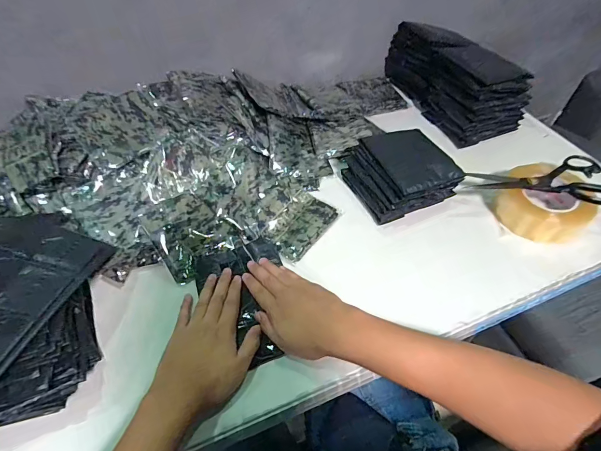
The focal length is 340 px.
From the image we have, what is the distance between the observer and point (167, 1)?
597 millimetres

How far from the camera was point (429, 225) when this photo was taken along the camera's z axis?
59.3 cm

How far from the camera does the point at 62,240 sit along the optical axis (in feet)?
1.451

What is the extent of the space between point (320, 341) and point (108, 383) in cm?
27.5

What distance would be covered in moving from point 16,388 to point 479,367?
18.73 inches

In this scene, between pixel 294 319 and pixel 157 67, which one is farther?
pixel 157 67

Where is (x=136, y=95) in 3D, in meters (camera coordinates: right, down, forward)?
(-0.287, -0.228, 0.598)

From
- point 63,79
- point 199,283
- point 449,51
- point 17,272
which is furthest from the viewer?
point 449,51

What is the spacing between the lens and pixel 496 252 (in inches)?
21.49

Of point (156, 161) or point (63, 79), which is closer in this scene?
point (156, 161)

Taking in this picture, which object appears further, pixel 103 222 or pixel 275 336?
pixel 103 222

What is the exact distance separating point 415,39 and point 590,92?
2.824 ft

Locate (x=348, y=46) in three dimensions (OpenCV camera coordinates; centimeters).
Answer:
(11.0, -41.0, 78.1)

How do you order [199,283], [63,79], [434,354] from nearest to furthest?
[434,354] < [199,283] < [63,79]

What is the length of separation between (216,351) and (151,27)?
57.1 centimetres

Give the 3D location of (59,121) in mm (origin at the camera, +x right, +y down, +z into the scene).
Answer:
(-398, -171, 564)

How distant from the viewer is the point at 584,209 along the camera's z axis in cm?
52.1

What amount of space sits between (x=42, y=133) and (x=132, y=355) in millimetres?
392

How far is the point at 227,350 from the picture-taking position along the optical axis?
0.409 metres

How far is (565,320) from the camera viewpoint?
84.3 centimetres

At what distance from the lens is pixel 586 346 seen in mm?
840

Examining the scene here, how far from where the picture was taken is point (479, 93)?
0.612 m

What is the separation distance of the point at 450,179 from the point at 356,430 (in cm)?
40.6
